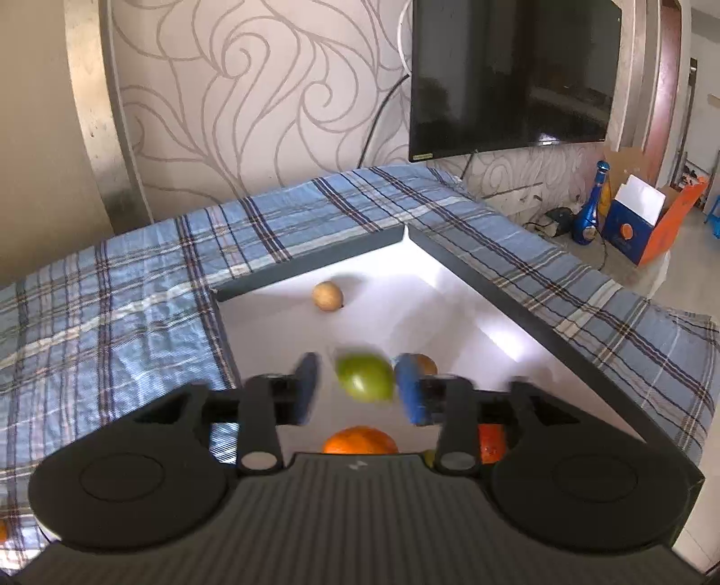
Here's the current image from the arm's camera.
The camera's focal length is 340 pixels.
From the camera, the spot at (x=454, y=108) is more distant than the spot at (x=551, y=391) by 357 mm.
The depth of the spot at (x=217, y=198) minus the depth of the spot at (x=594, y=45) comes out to -95 mm.
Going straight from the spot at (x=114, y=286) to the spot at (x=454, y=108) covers 601 mm.
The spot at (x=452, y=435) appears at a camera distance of 72 mm.
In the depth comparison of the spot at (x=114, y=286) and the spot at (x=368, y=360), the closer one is the spot at (x=368, y=360).
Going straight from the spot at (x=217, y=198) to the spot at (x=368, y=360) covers 478 mm.
